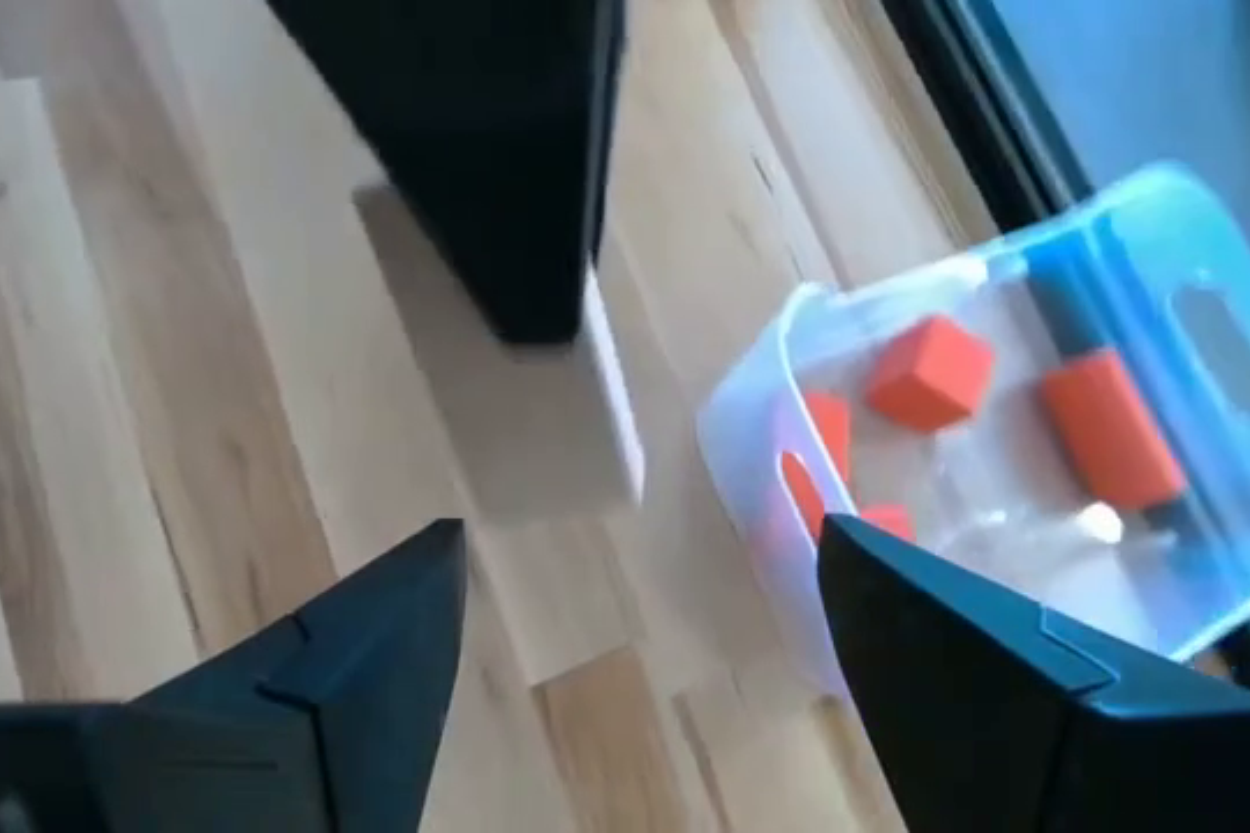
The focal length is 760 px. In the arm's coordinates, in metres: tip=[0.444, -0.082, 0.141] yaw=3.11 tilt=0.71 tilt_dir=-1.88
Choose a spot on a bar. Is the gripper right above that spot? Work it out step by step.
Bar: at (570, 433)
Where the gripper would land: (504, 613)
Error right in the picture ~ -0.006 m (as if seen from straight overhead; perspective puts the point's pixel right of the landing spot)
Error up in the picture ~ 0.024 m
Picture right, in the arm's axes = (cos(yaw), sin(yaw)) = (cos(3.11), sin(3.11)) = (-1.000, 0.032)
Picture up, in the arm's axes = (-sin(yaw), cos(yaw)) = (-0.032, -1.000)
Move = error right * picture right + error up * picture up = -0.006 * (-1.000, 0.032) + 0.024 * (-0.032, -1.000) = (0.005, -0.024) m
Goal = tip + move = (0.444, -0.082) + (0.005, -0.024) = (0.449, -0.106) m
Length of the move = sqrt(0.005**2 + (-0.024)**2) = 0.025 m
Lined up (within 0.02 m)? 0.025 >= 0.02, so no
